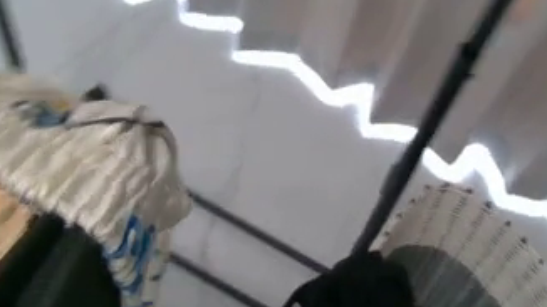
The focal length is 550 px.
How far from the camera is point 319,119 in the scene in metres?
1.318

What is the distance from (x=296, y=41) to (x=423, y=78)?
324mm

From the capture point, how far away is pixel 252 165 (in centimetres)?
124.7

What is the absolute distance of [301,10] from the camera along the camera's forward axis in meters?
1.226

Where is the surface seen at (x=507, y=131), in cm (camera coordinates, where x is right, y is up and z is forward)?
(51.0, 4.8, 113.8)

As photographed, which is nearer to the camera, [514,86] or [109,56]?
[514,86]

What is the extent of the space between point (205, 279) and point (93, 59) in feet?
2.006

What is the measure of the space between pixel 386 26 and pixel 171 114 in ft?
1.754

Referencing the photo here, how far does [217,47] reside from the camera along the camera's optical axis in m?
1.395

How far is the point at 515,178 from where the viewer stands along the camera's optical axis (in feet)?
3.994

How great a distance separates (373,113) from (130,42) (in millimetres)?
627

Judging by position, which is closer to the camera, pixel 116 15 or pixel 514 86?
pixel 514 86

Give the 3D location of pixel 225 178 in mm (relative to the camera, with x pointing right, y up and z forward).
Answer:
(-102, -56, 1226)

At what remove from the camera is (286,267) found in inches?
44.75

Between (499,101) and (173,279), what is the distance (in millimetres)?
761

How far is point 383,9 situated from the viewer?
109.7 centimetres

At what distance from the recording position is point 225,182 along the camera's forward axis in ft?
4.007

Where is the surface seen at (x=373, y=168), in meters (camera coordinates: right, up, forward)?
(0.238, -0.035, 1.264)

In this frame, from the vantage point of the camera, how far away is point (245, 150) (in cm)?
126.3

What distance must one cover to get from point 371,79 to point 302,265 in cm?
45.8
